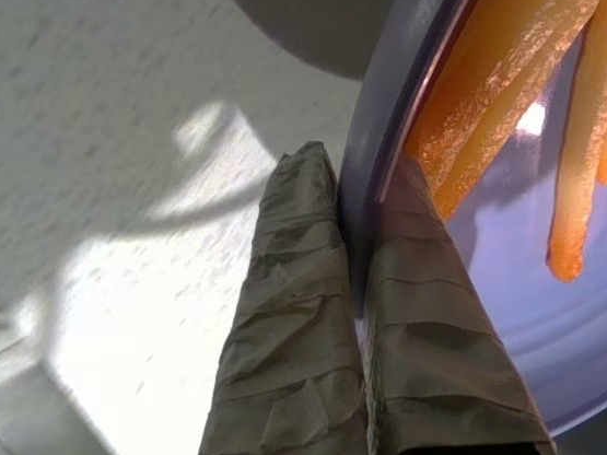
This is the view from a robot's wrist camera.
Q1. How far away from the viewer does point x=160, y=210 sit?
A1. 0.253 m

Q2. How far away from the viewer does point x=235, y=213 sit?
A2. 0.273 m

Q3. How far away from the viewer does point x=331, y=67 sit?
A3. 0.255 m

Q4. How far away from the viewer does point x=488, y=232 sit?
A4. 0.177 m

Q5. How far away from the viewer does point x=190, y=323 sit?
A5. 0.292 m

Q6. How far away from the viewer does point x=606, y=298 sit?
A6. 0.216 m

